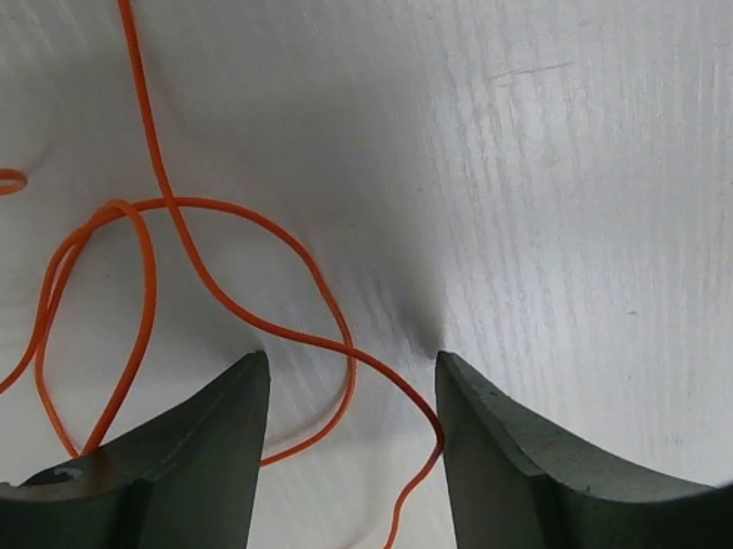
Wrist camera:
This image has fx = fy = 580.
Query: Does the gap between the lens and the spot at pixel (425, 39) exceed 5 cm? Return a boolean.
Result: True
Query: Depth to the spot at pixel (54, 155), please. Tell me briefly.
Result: Roughly 11 cm.
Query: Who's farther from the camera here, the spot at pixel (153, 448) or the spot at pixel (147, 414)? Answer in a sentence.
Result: The spot at pixel (147, 414) is more distant.
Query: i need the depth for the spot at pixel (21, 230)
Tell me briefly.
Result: About 12 cm from the camera.
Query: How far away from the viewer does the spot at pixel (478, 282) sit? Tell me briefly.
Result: Roughly 14 cm from the viewpoint.
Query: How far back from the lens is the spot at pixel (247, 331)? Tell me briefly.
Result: Close to 14 cm.
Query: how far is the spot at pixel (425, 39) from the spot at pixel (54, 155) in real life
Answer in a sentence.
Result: They're about 7 cm apart.
